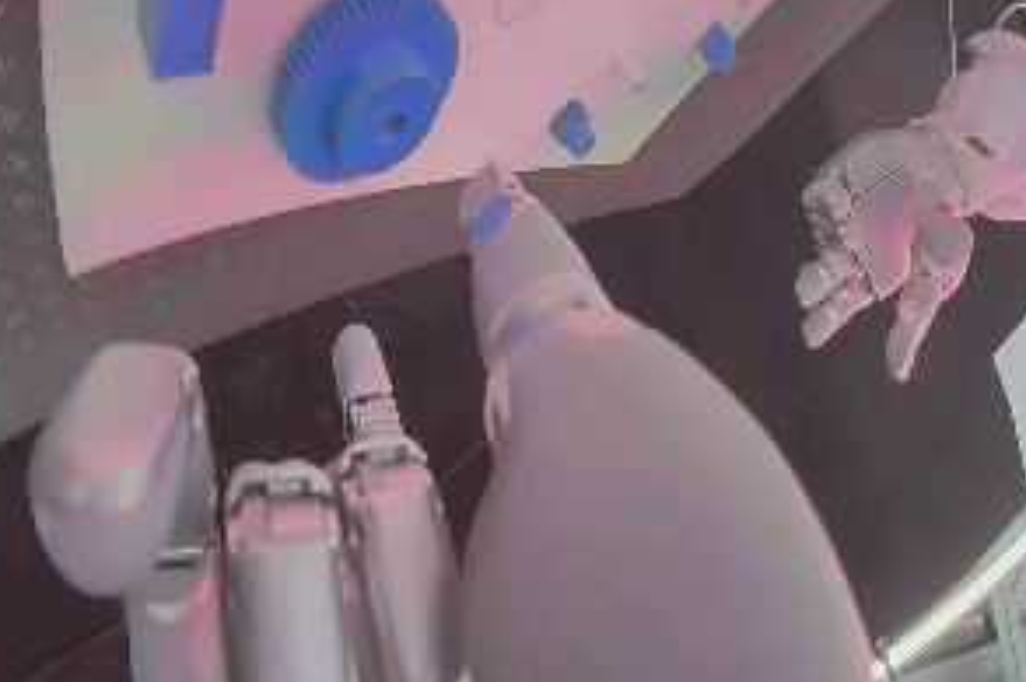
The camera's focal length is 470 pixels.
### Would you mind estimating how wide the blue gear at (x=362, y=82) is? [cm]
About 5.6 cm

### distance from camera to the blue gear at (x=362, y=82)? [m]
About 0.111 m

